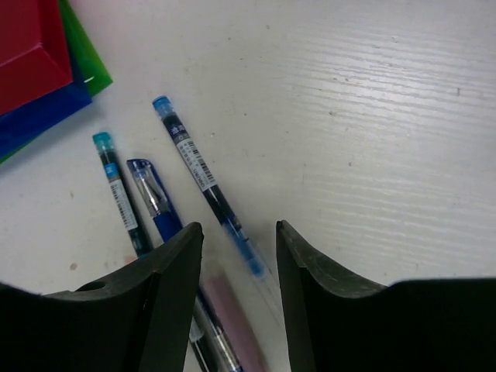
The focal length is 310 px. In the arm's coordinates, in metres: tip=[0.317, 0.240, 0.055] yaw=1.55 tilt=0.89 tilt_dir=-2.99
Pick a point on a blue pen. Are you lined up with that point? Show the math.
Blue pen: pixel (191, 156)
Going straight down, the gripper lands at: (248, 222)
Offset right in the picture ~ -0.031 m
Offset up in the picture ~ 0.037 m
Picture right, in the arm's axes = (cos(yaw), sin(yaw)) = (cos(1.55), sin(1.55)) = (0.021, 1.000)
Picture up, in the arm's axes = (-sin(yaw), cos(yaw)) = (-1.000, 0.021)
Move = offset right * picture right + offset up * picture up = -0.031 * (0.021, 1.000) + 0.037 * (-1.000, 0.021) = (-0.038, -0.030) m
Target = tip + move = (0.317, 0.240) + (-0.038, -0.030) = (0.279, 0.210) m
Length of the move = sqrt((-0.038)**2 + (-0.030)**2) = 0.048 m
Lined up (within 0.02 m)? 0.048 >= 0.02, so no
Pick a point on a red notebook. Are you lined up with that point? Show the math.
Red notebook: pixel (35, 65)
Going straight down, the gripper lands at: (248, 222)
Offset right in the picture ~ -0.089 m
Offset up in the picture ~ 0.078 m
Picture right, in the arm's axes = (cos(yaw), sin(yaw)) = (cos(1.55), sin(1.55)) = (0.021, 1.000)
Picture up, in the arm's axes = (-sin(yaw), cos(yaw)) = (-1.000, 0.021)
Move = offset right * picture right + offset up * picture up = -0.089 * (0.021, 1.000) + 0.078 * (-1.000, 0.021) = (-0.080, -0.087) m
Target = tip + move = (0.317, 0.240) + (-0.080, -0.087) = (0.237, 0.153) m
Length of the move = sqrt((-0.080)**2 + (-0.087)**2) = 0.118 m
Lined up (within 0.02 m)? 0.118 >= 0.02, so no
